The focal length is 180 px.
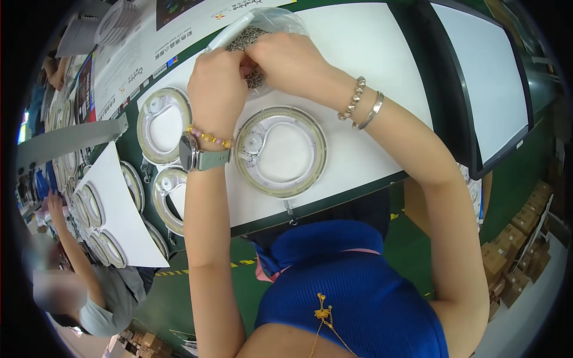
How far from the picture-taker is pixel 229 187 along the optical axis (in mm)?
292

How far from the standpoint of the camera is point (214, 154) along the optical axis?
16.4cm

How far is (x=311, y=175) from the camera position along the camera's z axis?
257 mm

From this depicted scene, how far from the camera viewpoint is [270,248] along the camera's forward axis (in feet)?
1.418

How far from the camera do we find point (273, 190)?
265mm

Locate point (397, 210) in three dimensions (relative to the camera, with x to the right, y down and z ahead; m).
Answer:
(0.706, 0.189, 1.144)

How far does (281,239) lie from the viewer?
0.415 m

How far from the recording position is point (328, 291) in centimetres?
19.3

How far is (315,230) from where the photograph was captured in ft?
1.237

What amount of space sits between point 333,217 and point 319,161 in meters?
0.180

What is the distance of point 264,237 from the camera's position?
45.6cm

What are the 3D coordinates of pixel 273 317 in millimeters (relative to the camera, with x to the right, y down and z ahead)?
(-29, 167, 184)

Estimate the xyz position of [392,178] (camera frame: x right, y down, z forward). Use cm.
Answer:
(16.6, -0.9, 28.7)
